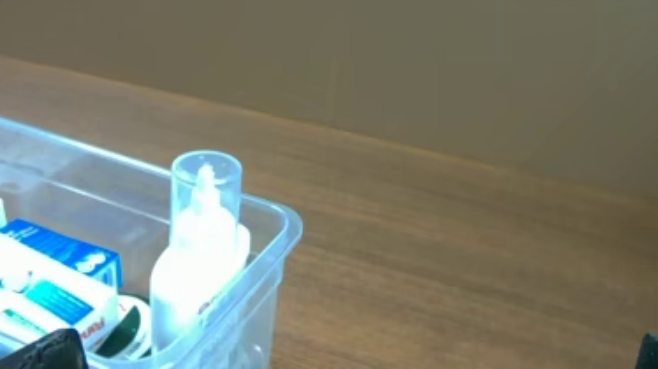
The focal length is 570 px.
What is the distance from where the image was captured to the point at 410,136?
2.090 ft

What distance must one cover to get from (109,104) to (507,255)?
46.7 cm

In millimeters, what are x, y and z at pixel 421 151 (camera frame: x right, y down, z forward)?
(104, -36, 628)

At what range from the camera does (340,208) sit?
507 mm

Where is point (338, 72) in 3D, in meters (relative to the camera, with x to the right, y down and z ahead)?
(0.012, -0.124, 0.631)

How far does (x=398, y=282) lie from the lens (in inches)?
16.63

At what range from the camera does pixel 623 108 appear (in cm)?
54.6

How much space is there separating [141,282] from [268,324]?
0.119 meters

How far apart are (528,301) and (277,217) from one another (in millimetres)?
231

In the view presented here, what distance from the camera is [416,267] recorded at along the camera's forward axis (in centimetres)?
43.9

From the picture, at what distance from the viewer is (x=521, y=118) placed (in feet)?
1.925

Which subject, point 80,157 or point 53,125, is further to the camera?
point 53,125

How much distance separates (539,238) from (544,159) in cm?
13.7

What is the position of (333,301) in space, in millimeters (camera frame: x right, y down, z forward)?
(4, 80, 399)

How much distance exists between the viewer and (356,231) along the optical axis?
1.567 feet

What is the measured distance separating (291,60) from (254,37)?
49 mm

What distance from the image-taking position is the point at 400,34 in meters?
0.589

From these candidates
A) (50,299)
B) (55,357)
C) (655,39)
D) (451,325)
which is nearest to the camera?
(55,357)

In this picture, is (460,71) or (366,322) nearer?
(366,322)

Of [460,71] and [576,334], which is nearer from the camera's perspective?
[576,334]

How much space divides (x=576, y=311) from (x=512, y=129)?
242 mm

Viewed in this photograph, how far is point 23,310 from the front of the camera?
287 mm

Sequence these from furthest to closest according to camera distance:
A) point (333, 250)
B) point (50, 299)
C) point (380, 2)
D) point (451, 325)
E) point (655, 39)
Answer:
point (380, 2) → point (655, 39) → point (333, 250) → point (451, 325) → point (50, 299)
